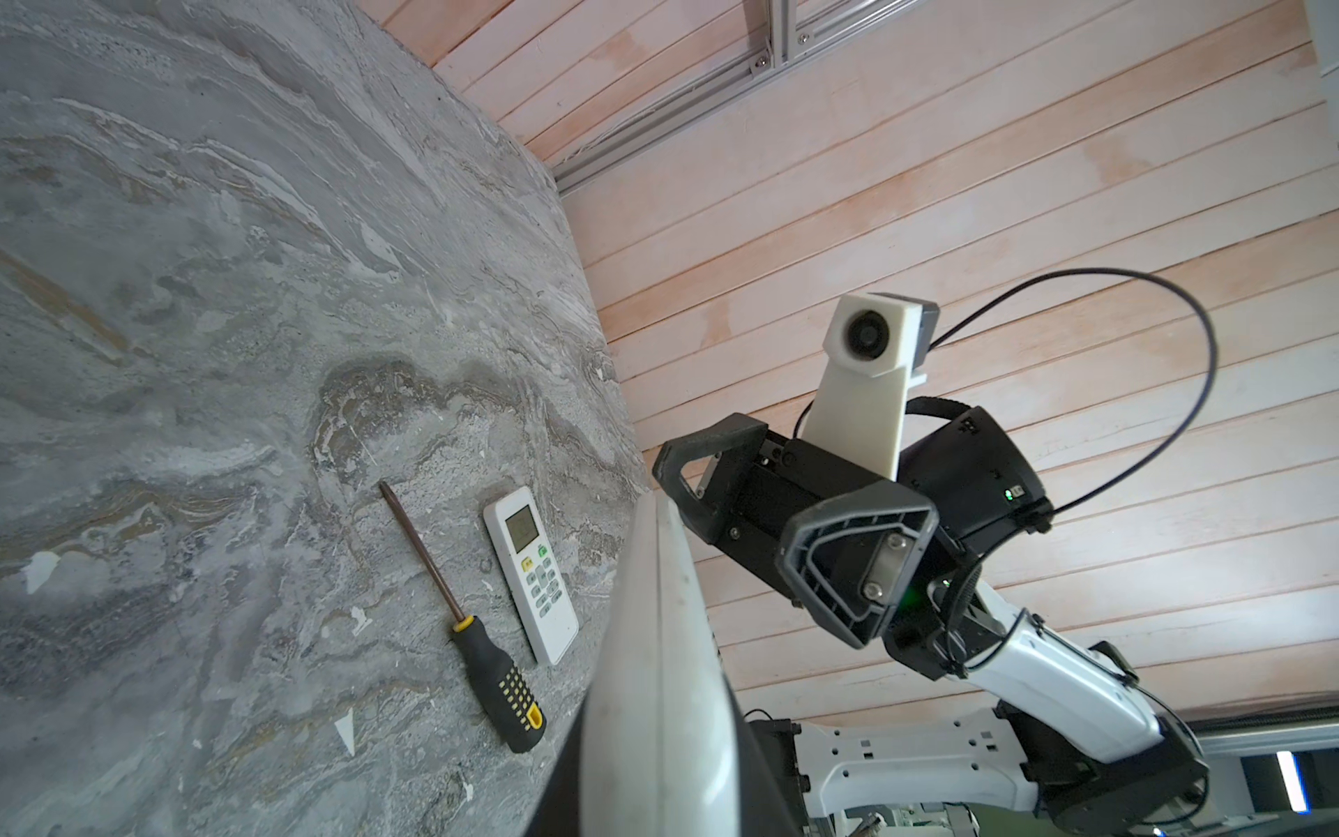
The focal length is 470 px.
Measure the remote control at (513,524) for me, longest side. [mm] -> Probably 130 millimetres.
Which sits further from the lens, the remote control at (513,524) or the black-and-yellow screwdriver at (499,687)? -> The remote control is further away.
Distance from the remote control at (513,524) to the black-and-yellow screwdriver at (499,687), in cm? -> roughly 11 centimetres
